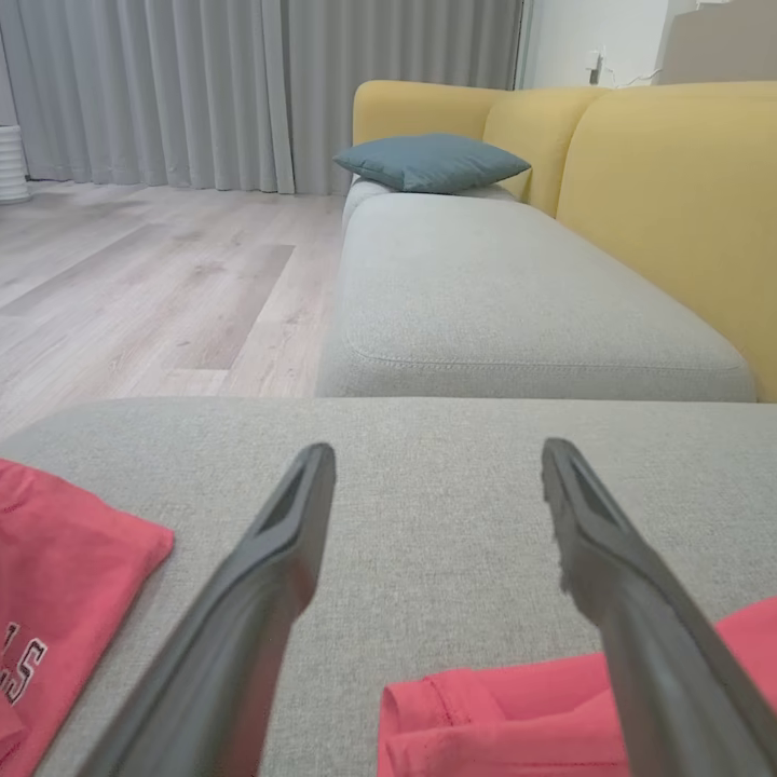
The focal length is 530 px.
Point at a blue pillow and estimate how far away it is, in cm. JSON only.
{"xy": [431, 162], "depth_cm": 158.2}
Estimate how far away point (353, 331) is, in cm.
66.1
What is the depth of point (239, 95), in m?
3.195
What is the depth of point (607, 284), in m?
0.840
